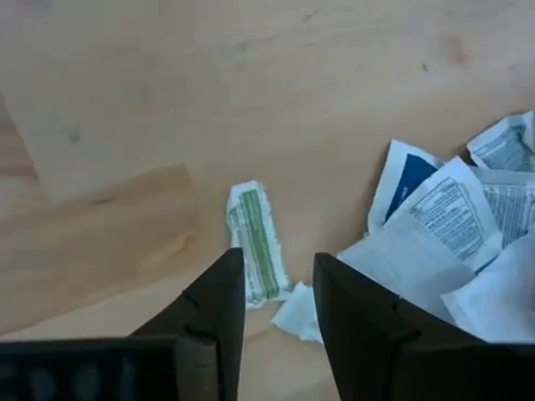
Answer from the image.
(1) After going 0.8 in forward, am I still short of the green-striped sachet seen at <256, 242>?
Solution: yes
